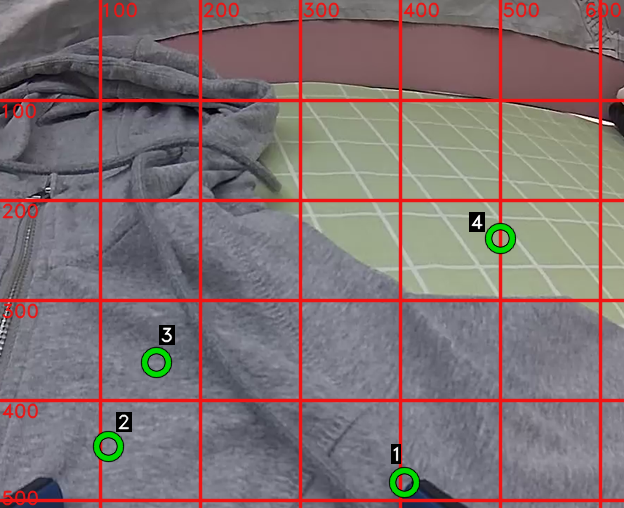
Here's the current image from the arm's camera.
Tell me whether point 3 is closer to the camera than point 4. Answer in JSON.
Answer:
{"result": true}
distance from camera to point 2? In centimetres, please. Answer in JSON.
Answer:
{"result_cm": 14.5}
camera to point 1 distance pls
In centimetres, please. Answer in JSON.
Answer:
{"result_cm": 14.0}
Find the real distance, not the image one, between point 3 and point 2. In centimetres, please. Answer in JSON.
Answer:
{"result_cm": 3.5}
